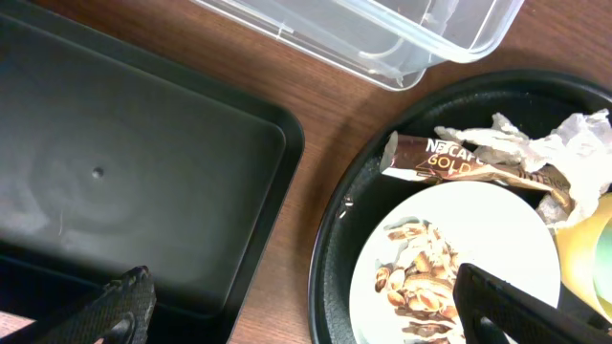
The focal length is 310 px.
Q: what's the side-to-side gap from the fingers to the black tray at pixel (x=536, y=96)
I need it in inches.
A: Best guess: 8.2 inches to the right.
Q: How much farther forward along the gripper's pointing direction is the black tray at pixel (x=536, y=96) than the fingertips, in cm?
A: Something like 20.9 centimetres.
